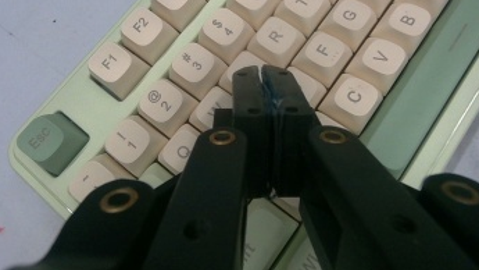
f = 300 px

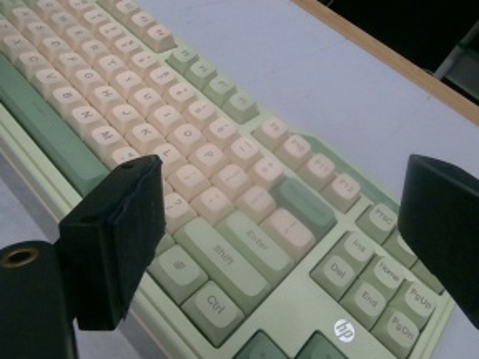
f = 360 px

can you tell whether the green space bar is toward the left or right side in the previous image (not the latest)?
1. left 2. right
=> 2. right
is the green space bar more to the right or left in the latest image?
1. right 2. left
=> 2. left
